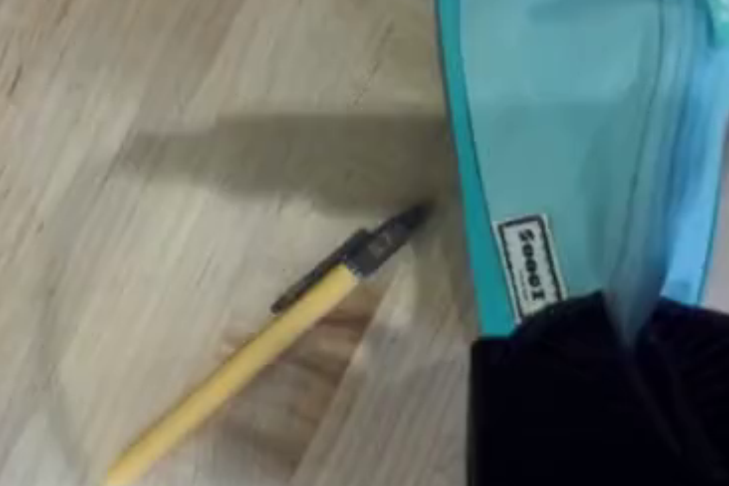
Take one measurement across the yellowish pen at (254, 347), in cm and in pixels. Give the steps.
Physical span ~ 14.8 cm
Opposite edges: (103, 480), (421, 202)
Span in the image = sqrt((421 - 103)**2 + (480 - 202)**2) = 422 px
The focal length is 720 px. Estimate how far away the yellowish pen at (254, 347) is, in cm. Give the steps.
Distance = focal length * physical span / span in the image = 720 * 14.8 / 422 = 25.3 cm
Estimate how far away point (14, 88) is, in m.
0.249
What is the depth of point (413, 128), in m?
0.263
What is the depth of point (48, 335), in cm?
25.3
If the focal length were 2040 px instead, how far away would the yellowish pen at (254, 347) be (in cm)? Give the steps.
Distance = focal length * physical span / span in the image = 2040 * 14.8 / 422 = 71.5 cm
